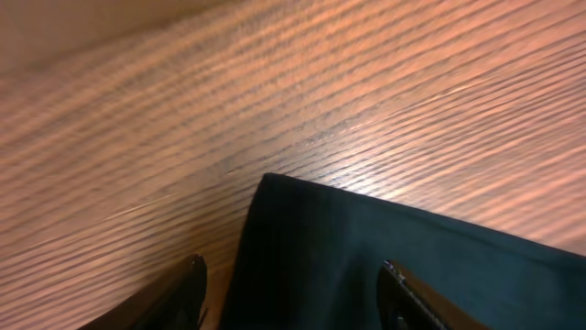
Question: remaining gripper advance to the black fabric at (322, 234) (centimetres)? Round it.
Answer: Something like 3 cm.

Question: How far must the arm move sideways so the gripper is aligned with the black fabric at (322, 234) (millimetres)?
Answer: It's 13 mm to the right.

